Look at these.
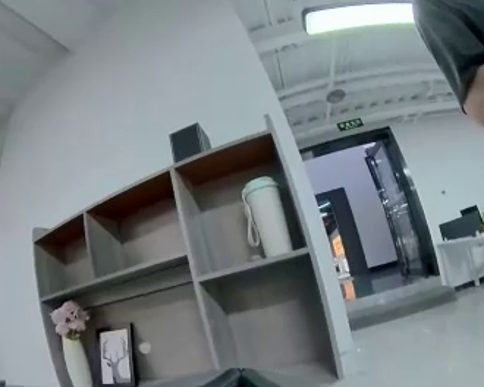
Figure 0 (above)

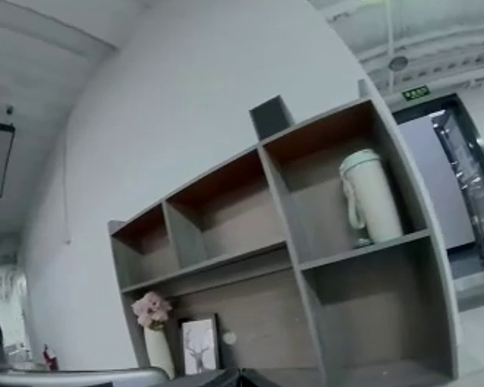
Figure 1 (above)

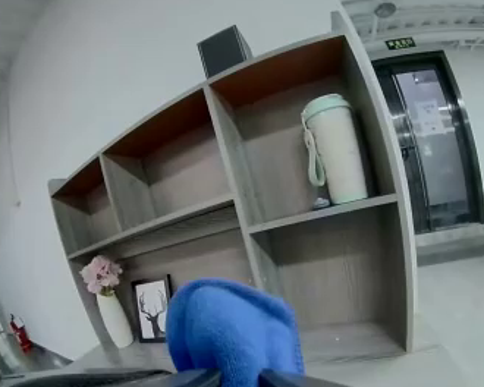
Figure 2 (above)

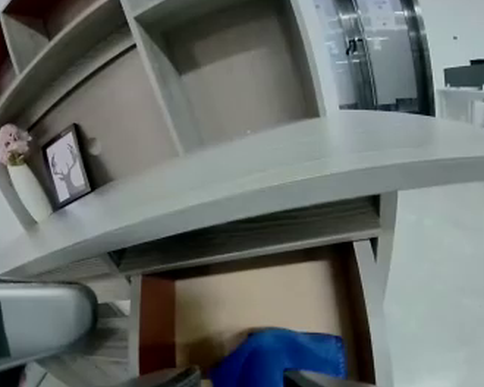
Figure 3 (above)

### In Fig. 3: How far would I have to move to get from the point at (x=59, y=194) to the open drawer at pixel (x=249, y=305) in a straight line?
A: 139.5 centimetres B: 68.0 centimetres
B

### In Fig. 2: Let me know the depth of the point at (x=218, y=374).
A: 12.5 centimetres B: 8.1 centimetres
B

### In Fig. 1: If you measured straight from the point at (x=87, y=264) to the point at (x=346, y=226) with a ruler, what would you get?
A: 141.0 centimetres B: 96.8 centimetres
A

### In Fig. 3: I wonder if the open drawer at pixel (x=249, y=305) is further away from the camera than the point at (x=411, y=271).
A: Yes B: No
B

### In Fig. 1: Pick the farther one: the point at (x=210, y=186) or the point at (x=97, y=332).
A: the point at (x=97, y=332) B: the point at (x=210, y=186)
A

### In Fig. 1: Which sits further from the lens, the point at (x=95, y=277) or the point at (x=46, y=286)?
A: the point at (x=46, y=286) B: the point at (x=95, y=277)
A

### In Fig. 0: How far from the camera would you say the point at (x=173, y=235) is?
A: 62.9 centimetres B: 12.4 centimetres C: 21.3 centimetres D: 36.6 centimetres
A

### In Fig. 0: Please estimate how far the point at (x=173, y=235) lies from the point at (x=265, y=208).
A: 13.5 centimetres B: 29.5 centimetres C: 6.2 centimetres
B

